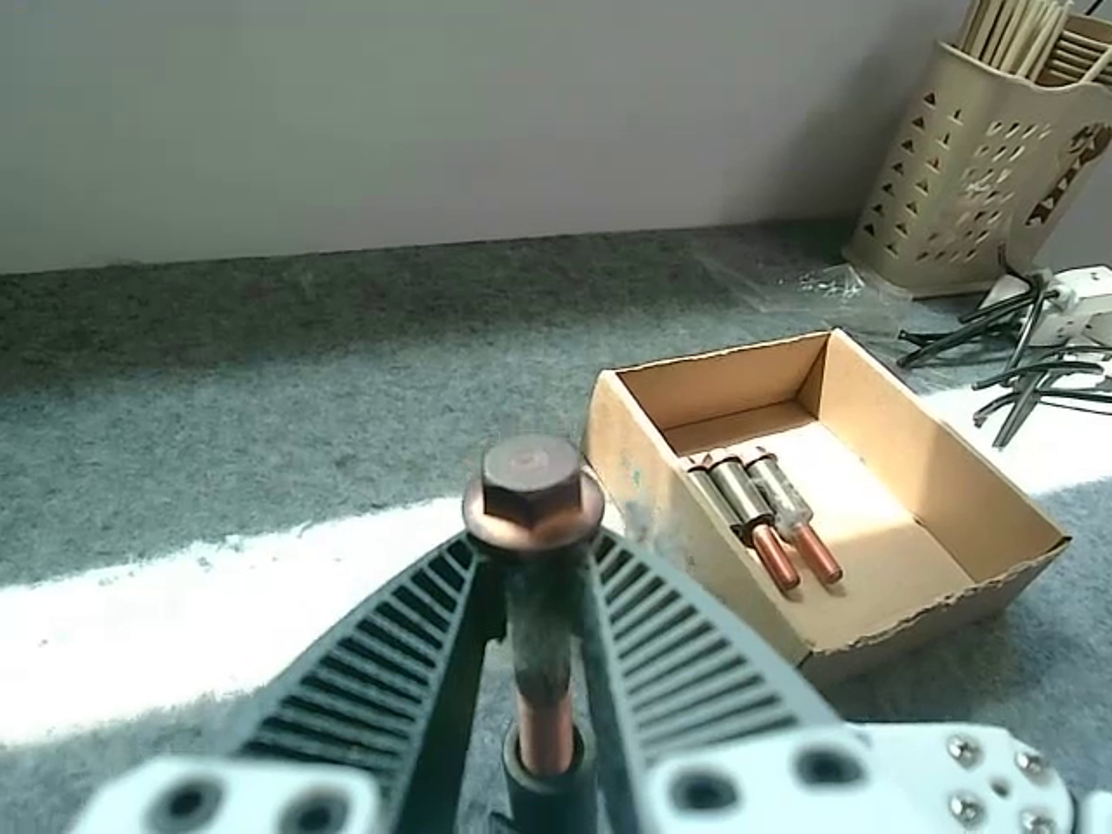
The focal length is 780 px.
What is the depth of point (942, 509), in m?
0.377
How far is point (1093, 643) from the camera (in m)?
0.354
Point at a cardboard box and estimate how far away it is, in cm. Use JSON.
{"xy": [935, 539], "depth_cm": 38.3}
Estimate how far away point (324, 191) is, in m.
0.452
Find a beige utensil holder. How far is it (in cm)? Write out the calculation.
Location: (994, 152)
Endpoints: (930, 295), (1028, 82)
Size in pixels = sqrt((1028 - 930)^2 + (295 - 82)^2) = 234 px
True size ≈ 15.6 cm
Distance from the camera = focal length * true size / size in pixels = 780 * 15.6 / 234 = 52.0 cm
